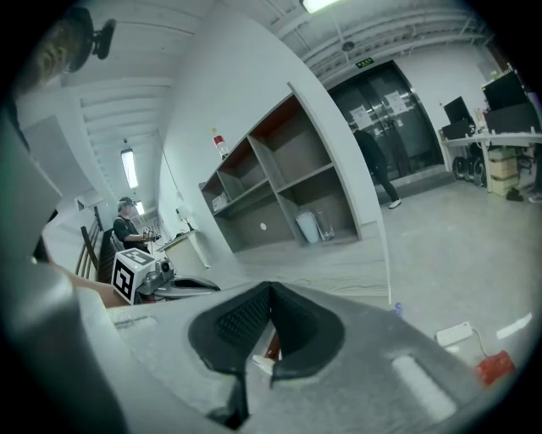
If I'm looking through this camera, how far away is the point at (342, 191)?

Approximately 19 inches.

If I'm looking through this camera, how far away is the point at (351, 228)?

Approximately 20 inches.

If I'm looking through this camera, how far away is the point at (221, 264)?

Approximately 33 inches.

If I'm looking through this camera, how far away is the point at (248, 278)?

Approximately 20 inches.

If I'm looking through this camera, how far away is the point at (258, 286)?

Approximately 4 inches.

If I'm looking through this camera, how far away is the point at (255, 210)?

Approximately 33 inches.

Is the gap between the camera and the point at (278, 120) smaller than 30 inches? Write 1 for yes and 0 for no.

1

